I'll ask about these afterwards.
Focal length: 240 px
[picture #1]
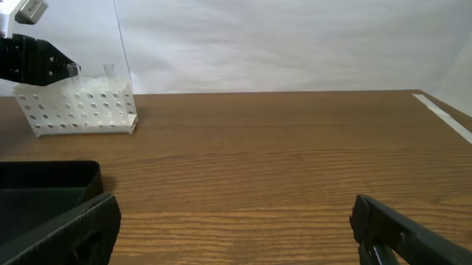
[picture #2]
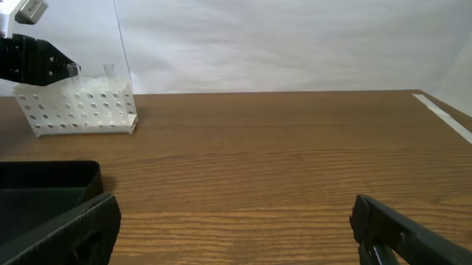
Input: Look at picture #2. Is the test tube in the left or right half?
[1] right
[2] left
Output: 2
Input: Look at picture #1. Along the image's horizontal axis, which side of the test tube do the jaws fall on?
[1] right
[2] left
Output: 1
